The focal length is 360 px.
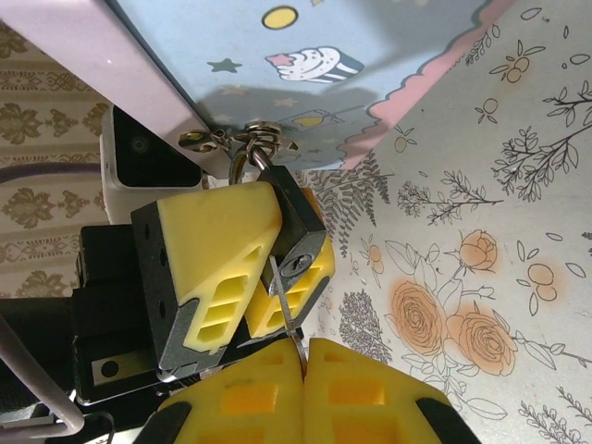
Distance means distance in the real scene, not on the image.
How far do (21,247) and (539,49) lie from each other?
0.73 meters

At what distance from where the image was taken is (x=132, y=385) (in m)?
0.14

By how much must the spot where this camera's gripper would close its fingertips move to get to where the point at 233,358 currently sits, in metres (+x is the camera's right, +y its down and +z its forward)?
(-0.028, 0.022, 0.058)

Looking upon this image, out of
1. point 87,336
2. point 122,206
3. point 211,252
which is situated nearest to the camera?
point 211,252

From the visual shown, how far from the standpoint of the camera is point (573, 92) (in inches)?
4.31

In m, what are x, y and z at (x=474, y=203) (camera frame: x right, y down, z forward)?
(0.072, -0.007, 0.148)

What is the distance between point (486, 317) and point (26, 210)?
703 millimetres

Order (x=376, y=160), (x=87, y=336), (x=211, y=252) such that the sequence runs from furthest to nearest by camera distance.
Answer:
(x=376, y=160), (x=87, y=336), (x=211, y=252)

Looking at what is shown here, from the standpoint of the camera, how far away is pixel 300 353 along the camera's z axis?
8.1cm

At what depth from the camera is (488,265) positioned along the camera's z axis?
14.5 centimetres

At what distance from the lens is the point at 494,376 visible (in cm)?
15.0

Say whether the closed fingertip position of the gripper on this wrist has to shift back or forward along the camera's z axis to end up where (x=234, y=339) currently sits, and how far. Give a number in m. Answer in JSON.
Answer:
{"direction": "forward", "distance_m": 0.053}

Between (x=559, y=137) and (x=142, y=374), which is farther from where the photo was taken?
(x=142, y=374)

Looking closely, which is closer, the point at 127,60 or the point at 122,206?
the point at 127,60

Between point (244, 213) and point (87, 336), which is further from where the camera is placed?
point (87, 336)

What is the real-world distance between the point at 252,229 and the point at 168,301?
0.04 m

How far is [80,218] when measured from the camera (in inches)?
24.90

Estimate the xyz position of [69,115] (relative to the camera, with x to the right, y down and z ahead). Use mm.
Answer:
(-402, -187, 627)

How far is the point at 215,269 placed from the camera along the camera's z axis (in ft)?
0.33

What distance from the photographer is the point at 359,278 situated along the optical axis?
0.23m

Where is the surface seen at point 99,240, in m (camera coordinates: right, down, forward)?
(-0.080, 0.007, 0.144)

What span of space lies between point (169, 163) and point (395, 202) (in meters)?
0.12

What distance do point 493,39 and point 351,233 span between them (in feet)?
0.44

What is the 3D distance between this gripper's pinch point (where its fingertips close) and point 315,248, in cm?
3.1

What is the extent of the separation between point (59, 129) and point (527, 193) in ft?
2.35

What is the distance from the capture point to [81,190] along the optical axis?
63.4cm

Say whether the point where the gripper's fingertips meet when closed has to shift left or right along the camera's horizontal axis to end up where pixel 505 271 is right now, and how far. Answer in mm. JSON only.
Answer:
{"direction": "right", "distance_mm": 79}
